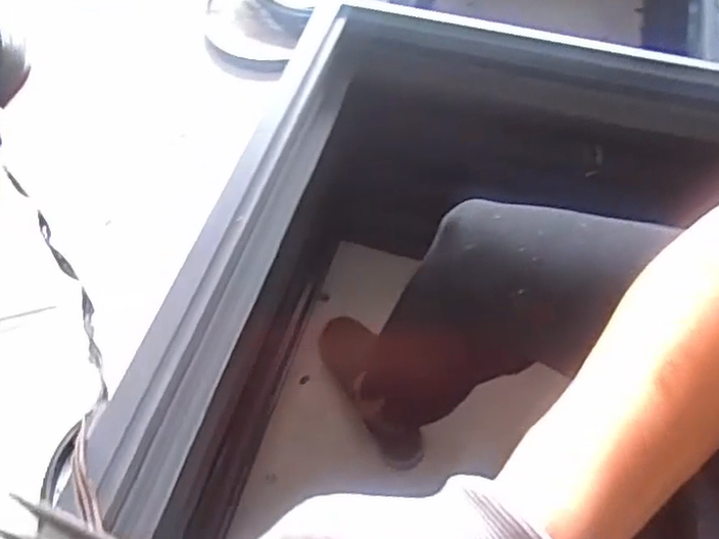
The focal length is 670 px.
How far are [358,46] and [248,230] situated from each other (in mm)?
305

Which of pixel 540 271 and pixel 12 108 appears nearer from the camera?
pixel 540 271

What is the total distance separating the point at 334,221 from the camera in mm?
1180

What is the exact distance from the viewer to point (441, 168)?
1084 mm

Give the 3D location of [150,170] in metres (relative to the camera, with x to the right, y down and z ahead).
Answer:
(-0.449, -0.213, 1.389)

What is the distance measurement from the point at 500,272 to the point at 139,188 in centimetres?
96.5

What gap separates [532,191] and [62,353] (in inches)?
33.18

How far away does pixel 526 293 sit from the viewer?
623 millimetres

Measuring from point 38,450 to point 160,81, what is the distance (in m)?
0.848

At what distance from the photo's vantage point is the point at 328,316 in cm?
123.0

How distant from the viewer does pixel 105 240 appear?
132.9 centimetres

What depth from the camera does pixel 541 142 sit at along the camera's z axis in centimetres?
99.7

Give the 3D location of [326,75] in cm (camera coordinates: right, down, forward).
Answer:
(-4.2, -23.8, 79.8)

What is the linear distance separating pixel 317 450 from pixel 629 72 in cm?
71.4

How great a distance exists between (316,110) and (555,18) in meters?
1.202

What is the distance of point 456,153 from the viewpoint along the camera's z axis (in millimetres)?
1055

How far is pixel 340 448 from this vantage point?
3.664ft

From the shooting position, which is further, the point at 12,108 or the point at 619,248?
the point at 12,108

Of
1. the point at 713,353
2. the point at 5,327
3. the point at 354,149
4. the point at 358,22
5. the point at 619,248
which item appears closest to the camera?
the point at 713,353

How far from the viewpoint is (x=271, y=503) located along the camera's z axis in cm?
104.8

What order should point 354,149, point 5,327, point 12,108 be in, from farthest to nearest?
point 12,108 → point 5,327 → point 354,149

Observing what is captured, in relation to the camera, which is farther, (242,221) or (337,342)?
(337,342)

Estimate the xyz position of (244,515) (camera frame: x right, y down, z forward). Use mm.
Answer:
(-175, 358, 1031)
